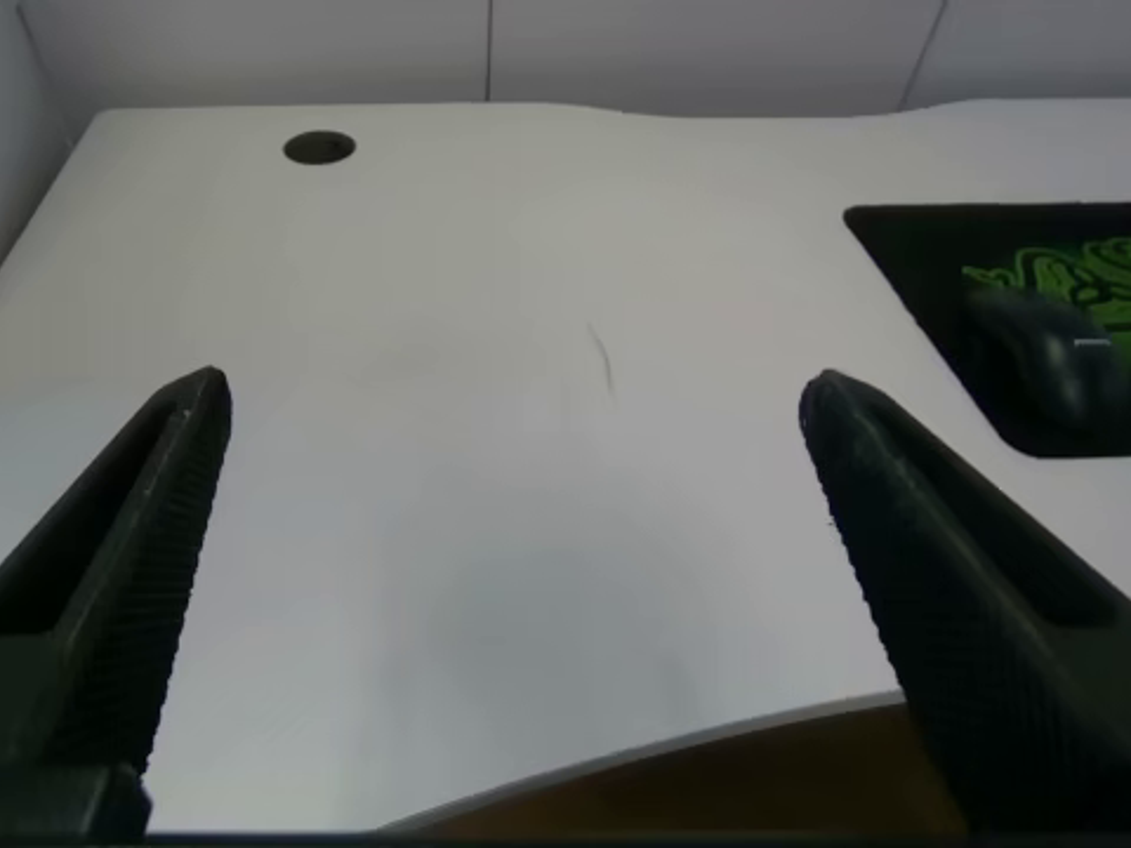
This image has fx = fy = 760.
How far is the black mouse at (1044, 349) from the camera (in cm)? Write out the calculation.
Actual size ≈ 10.5 cm
Edges: (969, 293), (1119, 406)
Size in the image = √((1119 − 969)² + (406 − 293)²) = 188 px
Depth = focal length × actual size ÷ size in the image = 760 × 10.5 ÷ 188 = 42.4 cm
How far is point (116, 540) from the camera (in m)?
0.086
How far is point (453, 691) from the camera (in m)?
0.305
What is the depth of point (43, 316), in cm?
46.8
